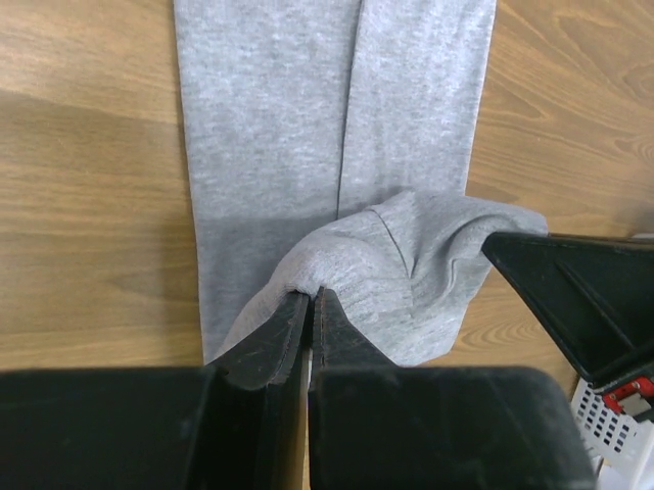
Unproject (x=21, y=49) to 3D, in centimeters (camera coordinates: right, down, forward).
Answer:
(-11.9, -7.8, 15.4)

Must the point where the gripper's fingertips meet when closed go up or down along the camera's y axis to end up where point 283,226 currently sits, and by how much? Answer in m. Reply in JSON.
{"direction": "up", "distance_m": 0.030}

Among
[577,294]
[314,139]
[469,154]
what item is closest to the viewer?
[577,294]

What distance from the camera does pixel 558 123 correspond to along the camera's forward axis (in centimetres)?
35.5

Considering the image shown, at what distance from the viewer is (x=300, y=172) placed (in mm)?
228

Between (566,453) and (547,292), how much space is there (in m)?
0.18

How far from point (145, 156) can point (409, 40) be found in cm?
16.5

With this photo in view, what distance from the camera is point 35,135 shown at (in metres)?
0.16

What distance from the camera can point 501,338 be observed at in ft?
1.34

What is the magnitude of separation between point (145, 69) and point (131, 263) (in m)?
0.09

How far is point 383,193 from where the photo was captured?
25.8 cm

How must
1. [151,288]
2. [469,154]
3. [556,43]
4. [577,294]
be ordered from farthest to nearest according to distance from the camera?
[556,43], [469,154], [151,288], [577,294]

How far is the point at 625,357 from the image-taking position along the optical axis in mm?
166

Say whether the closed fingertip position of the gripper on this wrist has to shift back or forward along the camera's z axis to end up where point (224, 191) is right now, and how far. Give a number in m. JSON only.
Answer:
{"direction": "forward", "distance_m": 0.059}

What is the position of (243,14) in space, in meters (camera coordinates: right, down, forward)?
(-0.041, -0.113, 0.190)

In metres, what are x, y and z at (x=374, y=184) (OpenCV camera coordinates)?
(0.028, -0.042, 0.252)

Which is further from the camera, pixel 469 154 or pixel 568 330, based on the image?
pixel 469 154

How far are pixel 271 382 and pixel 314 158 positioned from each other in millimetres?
182

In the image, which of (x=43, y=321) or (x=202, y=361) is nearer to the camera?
(x=43, y=321)

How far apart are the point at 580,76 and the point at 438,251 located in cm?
26.3

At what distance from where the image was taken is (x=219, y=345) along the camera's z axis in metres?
0.23

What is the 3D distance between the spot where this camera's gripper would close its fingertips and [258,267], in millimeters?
86

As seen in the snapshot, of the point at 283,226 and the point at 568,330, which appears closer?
the point at 568,330

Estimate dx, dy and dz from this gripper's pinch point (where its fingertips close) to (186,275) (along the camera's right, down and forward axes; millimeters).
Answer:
(-71, -3, 65)

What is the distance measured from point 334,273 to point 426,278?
92 mm

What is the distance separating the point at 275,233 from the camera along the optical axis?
0.23m

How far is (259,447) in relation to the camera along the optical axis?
5.9cm
